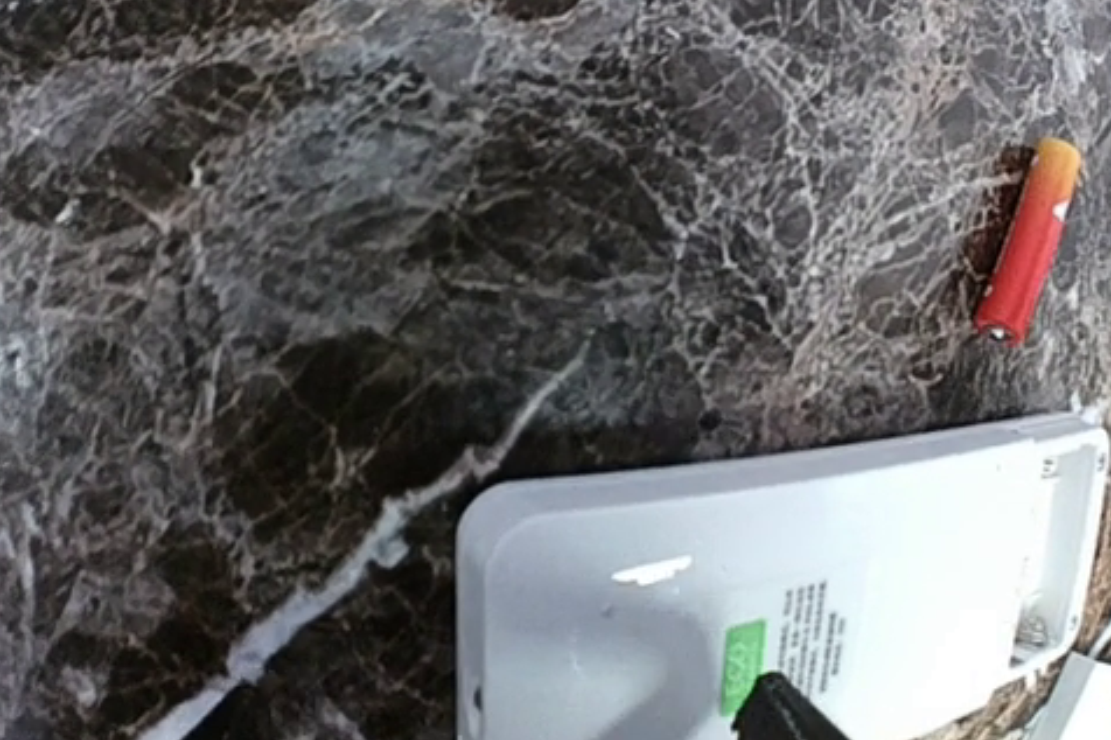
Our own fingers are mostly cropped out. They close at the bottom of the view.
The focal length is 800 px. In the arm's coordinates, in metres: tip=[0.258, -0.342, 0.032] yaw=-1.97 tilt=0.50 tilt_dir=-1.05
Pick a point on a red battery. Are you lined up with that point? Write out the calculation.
Red battery: at (1021, 271)
Where the gripper would land: (510, 723)
Error right in the image ≈ 0.104 m
Error up in the image ≈ 0.056 m
Image right, in the arm's axes = (cos(yaw), sin(yaw)) = (cos(-1.97), sin(-1.97)) = (-0.389, -0.921)
Image up, in the arm's axes = (-sin(yaw), cos(yaw)) = (0.921, -0.389)
Move = error right * image right + error up * image up = 0.104 * (-0.389, -0.921) + 0.056 * (0.921, -0.389) = (0.011, -0.118) m
Target = tip + move = (0.258, -0.342) + (0.011, -0.118) = (0.269, -0.460) m
Length of the move = sqrt(0.011^2 + (-0.118)^2) = 0.119 m
Lined up (within 0.02 m)? 0.119 >= 0.02, so no
